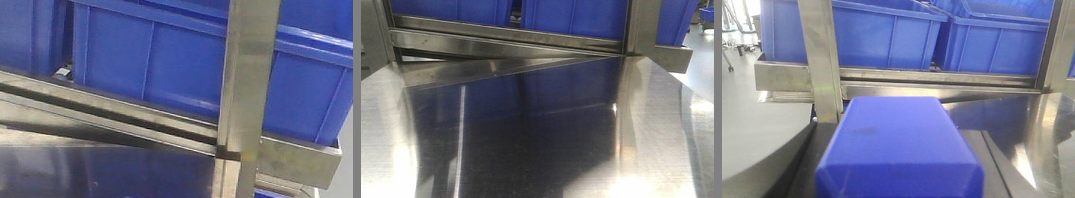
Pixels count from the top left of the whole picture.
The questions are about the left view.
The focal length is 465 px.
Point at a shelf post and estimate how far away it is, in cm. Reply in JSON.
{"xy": [252, 70], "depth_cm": 63.4}
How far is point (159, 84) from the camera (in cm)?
75.2
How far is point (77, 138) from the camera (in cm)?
74.8
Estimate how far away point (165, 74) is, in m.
0.742
